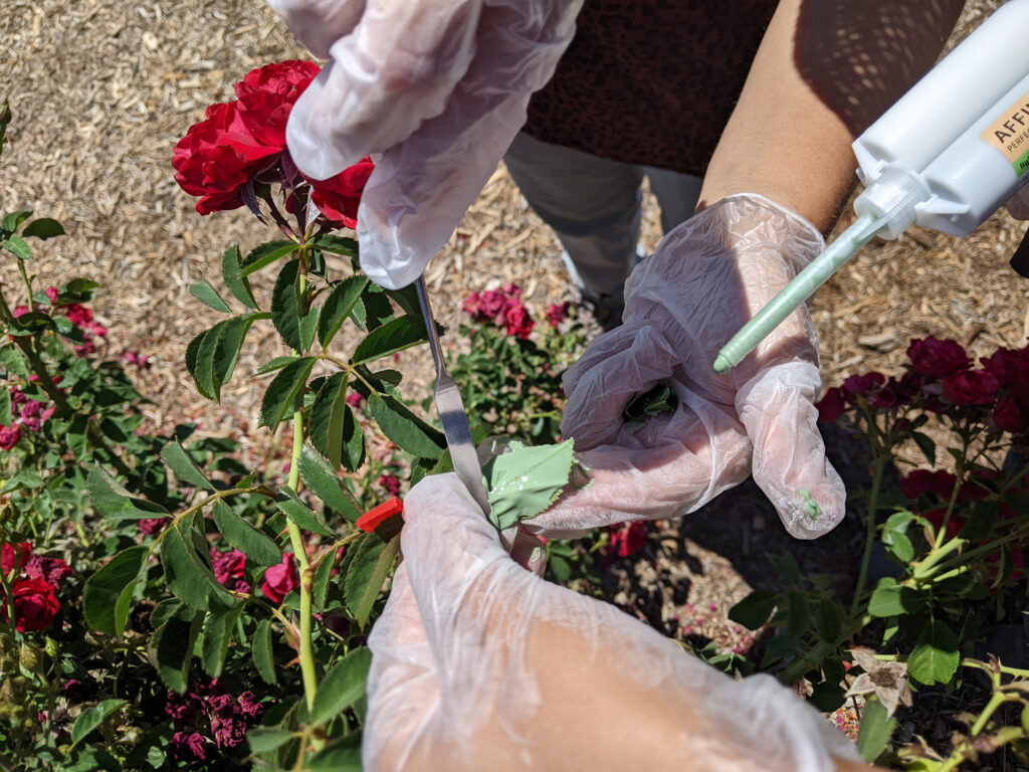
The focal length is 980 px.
Edge to edge, the metal forceps at (454,413) span 1.2cm.
Between the clear plastic glove at (708,401) and the red rose bloom at (219,159), the distance is 27.0cm.
In reality, the clear plastic glove at (708,401) is 12.3cm wide.
The camera depth at the red rose bloom at (219,159) is 41.7cm.
